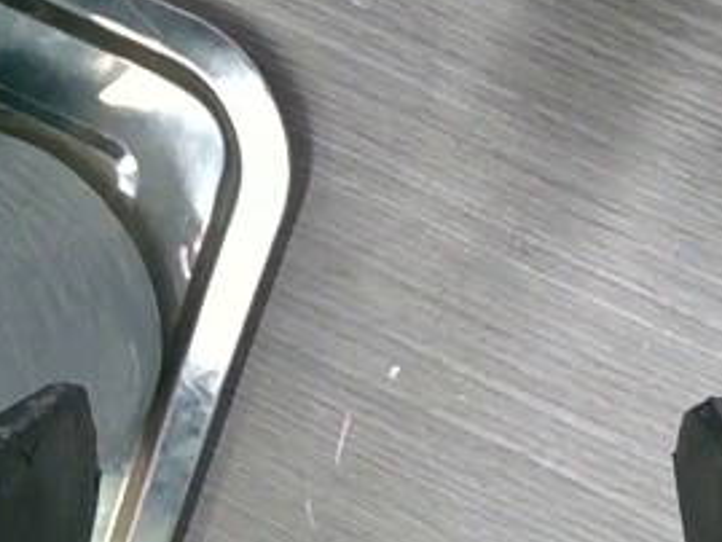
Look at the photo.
how far is the spot at [669, 334] from the spot at [489, 41] in real life
Report lengths in metres. Roughly is fine. Reply in plain English.
Answer:
About 0.08 m.
Determine whether the spot at [680, 242] is located at a distance greater than 0.36 m from the camera.
Answer:
no
The spot at [489, 41] and the spot at [304, 358]: which of them is farther from the lens? Reply in plain English.
Answer:
I think the spot at [304, 358].
Please determine how far apart the spot at [304, 358] and the spot at [452, 382] are. Report lengths in metres. Roughly is fine. Reply in plain English.
Answer:
Roughly 0.04 m in a straight line.
What's the length of the vector from the spot at [436, 291] to the spot at [680, 242]? Report lengths in metres. Roughly is fine. Reply in plain English.
Answer:
I'd say 0.06 m.
Camera-to-spot at [452, 382] range? Report lengths in metres. Roughly is fine. Reply in plain English.
Answer:
I'd say 0.29 m.
Please report the distance between the lens and the spot at [436, 291]. Report lengths in metres. Roughly is fine. Reply in plain English.
Answer:
That's 0.28 m.
Compute the depth of the spot at [1, 55] in camera coordinates. Report lengths in metres. Roughly is fine. Reply in plain English.
Answer:
It's roughly 0.30 m from the lens.
